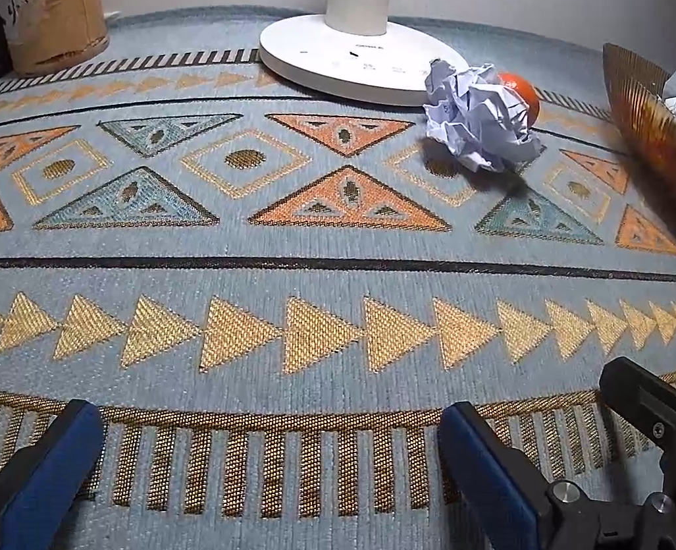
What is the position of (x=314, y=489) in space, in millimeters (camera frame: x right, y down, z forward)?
(-5, 60, 102)

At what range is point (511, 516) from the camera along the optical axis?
0.07m

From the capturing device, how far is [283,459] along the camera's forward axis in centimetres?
10.6

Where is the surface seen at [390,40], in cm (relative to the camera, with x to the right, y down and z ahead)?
(4.8, -18.5, 28.3)

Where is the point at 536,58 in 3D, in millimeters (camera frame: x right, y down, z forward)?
(225, -231, 357)

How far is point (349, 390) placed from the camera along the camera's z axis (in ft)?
0.40

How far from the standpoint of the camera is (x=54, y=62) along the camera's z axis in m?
0.24

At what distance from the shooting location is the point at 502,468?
80 millimetres

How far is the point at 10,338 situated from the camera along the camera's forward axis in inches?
4.34

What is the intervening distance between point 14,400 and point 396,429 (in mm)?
126

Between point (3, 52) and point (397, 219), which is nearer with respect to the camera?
point (397, 219)

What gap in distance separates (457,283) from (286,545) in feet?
0.37

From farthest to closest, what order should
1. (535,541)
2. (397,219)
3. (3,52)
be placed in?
(3,52) > (397,219) > (535,541)

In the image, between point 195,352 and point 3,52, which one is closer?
point 195,352

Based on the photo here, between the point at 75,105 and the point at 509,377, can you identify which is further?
the point at 75,105

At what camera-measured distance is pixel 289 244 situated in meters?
0.16

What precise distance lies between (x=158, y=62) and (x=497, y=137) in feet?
0.80

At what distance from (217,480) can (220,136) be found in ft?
0.54

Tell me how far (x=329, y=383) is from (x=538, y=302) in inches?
3.83

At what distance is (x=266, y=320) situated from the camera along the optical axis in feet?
0.44

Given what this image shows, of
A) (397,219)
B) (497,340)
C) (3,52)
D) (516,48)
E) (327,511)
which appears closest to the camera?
(327,511)

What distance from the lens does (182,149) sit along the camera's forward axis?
187mm

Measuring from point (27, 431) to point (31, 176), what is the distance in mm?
142
